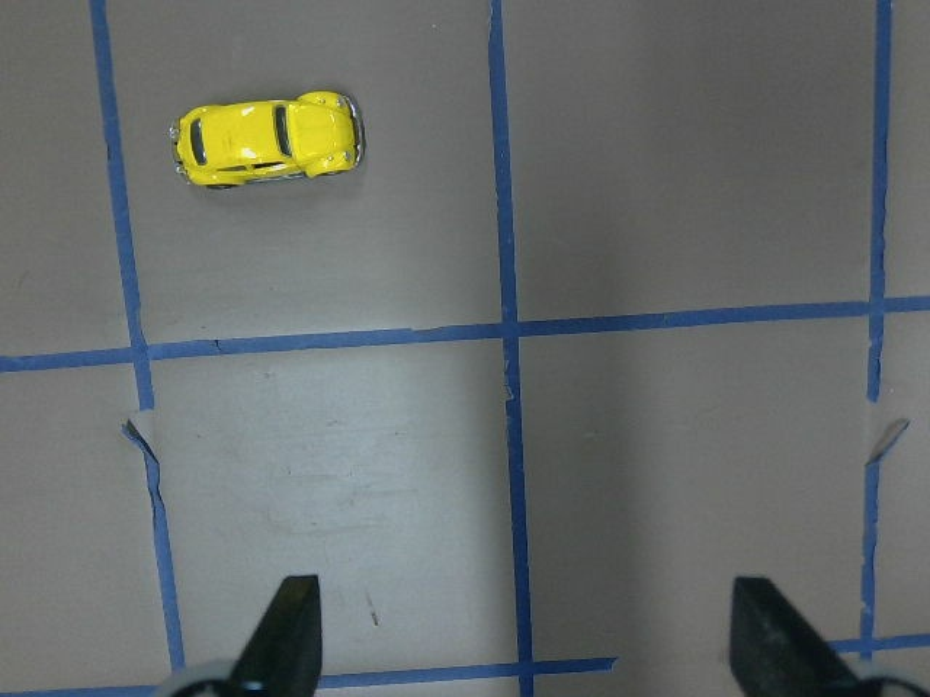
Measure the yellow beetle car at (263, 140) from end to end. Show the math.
Real span ≈ 11.4 cm
Endpoints: (174, 152), (362, 127)
Span in the image = sqrt((362 - 174)^2 + (152 - 127)^2) = 190 px
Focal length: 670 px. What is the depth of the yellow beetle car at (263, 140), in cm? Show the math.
Distance = focal length * real span / span in the image = 670 * 11.4 / 190 = 40.2 cm
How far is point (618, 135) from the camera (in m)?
0.42
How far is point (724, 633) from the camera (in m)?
0.47
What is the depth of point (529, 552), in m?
0.46
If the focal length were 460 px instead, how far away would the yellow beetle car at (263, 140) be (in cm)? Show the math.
Distance = focal length * real span / span in the image = 460 * 11.4 / 190 = 27.6 cm
